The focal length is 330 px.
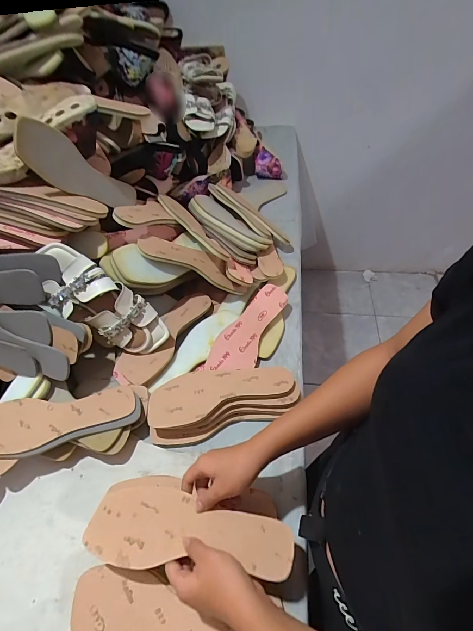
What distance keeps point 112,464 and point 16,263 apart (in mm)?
350

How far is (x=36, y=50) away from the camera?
0.62 metres

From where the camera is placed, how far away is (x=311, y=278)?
1.78 metres

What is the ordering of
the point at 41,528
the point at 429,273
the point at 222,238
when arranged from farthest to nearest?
the point at 429,273 > the point at 222,238 > the point at 41,528

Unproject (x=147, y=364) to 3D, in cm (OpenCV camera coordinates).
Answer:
(-16.0, 8.9, 59.8)

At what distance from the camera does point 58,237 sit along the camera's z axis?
0.56 m

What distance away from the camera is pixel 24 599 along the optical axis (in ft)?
1.42

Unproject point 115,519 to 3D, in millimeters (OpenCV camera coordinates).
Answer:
(-152, 256, 416)

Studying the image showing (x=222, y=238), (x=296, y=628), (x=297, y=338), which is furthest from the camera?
(x=222, y=238)

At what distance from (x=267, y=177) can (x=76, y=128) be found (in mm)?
609

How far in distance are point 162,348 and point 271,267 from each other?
11.24 inches

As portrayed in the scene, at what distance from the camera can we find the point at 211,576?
331 millimetres

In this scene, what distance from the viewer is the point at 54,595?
432mm

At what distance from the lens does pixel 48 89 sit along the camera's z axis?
1.972 ft

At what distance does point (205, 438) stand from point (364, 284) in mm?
1496

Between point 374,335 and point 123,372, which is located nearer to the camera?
point 123,372

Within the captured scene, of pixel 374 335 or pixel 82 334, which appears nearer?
pixel 82 334

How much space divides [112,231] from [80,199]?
0.09 m

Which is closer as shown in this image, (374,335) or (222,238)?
(222,238)

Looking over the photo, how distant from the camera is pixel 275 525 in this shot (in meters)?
0.41

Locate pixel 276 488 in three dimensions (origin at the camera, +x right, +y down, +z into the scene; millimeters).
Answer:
(59, 253, 486)

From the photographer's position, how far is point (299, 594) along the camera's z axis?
414mm

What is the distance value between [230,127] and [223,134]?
3.1cm
